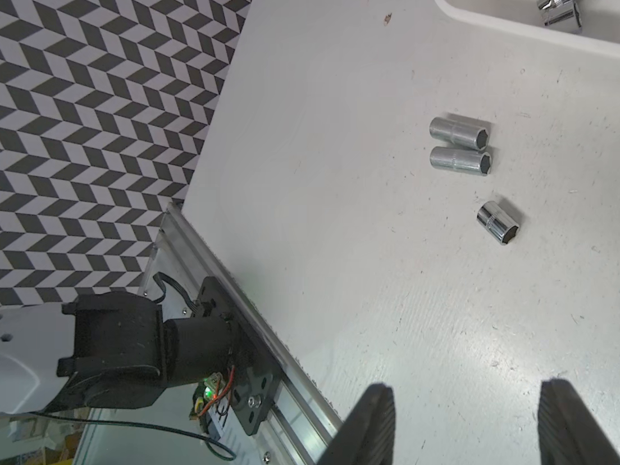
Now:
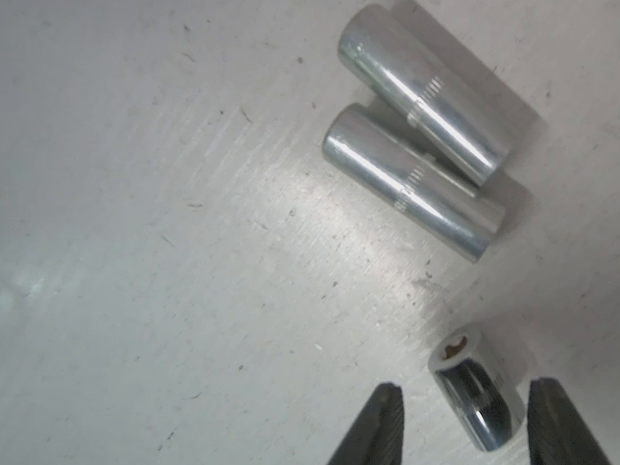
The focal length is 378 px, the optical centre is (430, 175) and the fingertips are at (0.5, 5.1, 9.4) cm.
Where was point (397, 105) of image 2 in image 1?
[449, 140]
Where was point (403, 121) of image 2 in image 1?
[451, 143]
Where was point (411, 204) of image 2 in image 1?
[458, 166]
